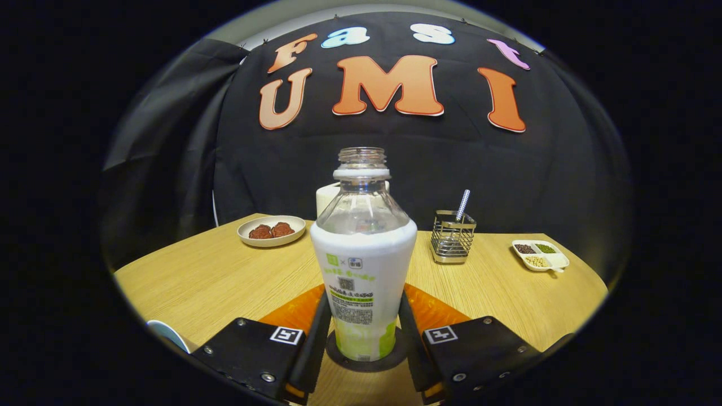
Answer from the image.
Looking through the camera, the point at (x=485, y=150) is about 42.4cm away.
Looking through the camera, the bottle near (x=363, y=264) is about 8.2cm away.
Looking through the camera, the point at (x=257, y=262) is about 29.1cm away.
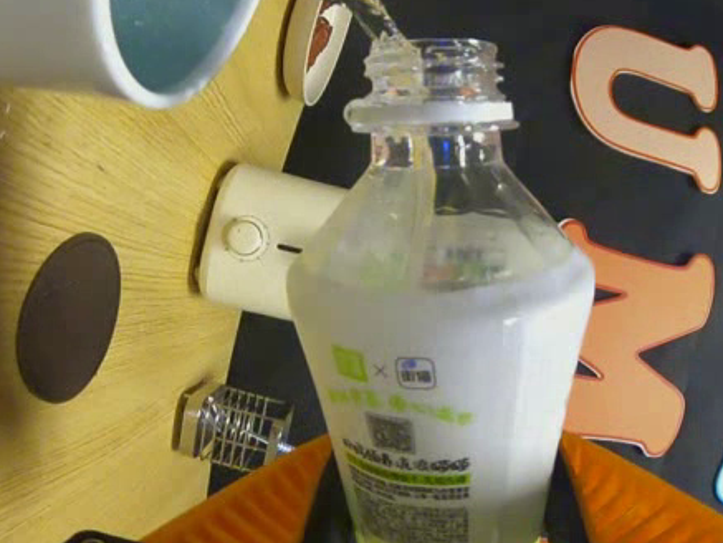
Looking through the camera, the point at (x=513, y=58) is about 72.3cm away.
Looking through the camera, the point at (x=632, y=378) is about 69.2cm away.
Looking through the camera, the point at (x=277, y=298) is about 40.8cm away.
